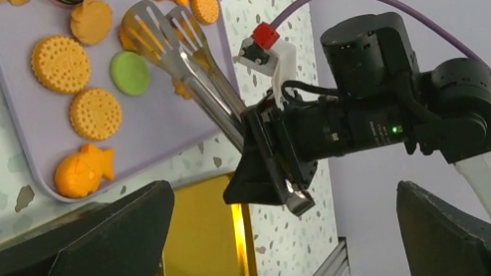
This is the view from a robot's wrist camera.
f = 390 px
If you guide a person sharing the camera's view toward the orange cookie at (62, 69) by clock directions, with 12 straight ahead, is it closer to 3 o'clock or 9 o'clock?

9 o'clock

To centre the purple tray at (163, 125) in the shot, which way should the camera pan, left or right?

left

